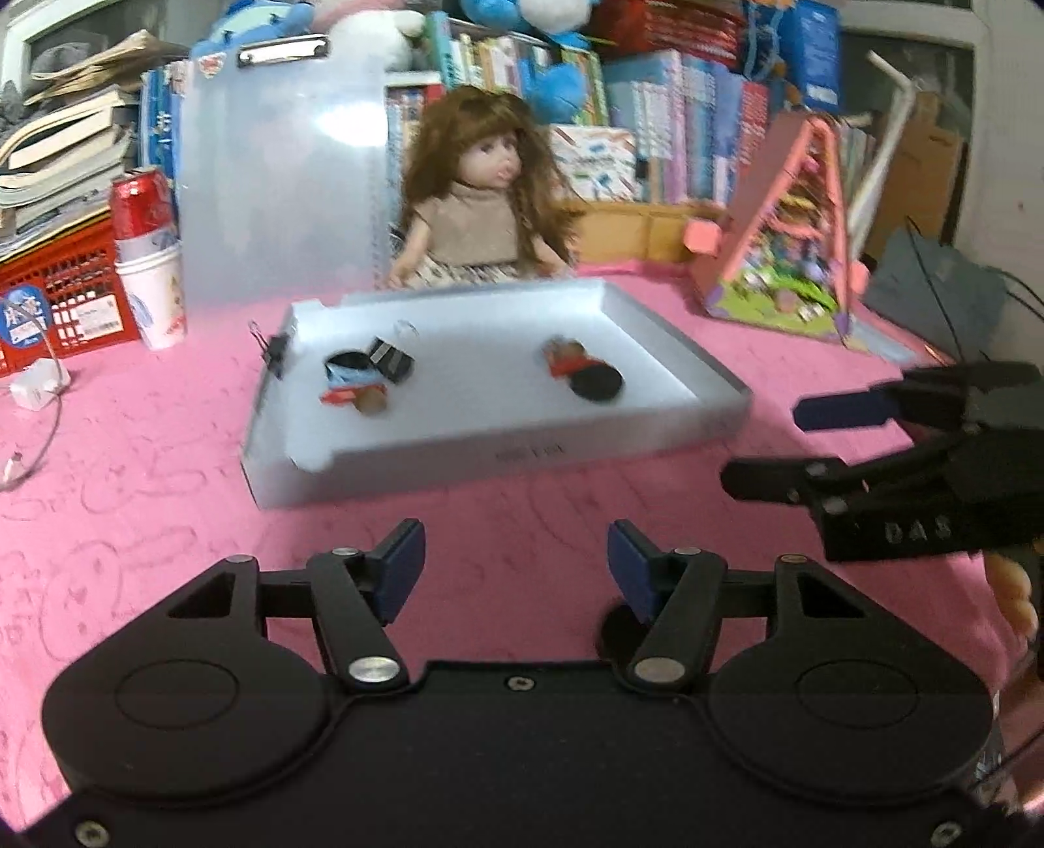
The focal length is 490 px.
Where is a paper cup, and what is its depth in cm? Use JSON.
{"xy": [150, 281], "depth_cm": 35.7}
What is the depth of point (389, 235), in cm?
44.8
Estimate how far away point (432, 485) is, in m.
0.25
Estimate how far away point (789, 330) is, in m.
0.48
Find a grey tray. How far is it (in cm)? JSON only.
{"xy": [480, 408], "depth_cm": 32.0}
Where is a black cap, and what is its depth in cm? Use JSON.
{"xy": [596, 381], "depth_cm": 33.9}
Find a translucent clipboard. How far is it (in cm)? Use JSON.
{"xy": [284, 124], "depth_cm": 38.6}
